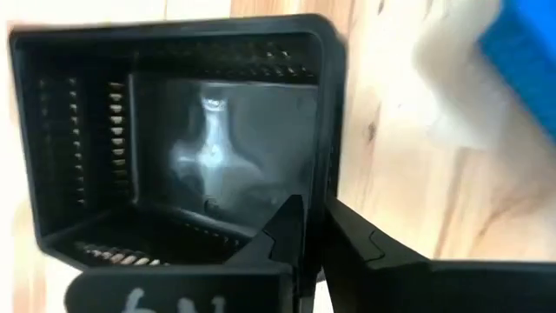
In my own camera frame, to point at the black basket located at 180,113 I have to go up.
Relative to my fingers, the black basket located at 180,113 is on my left.
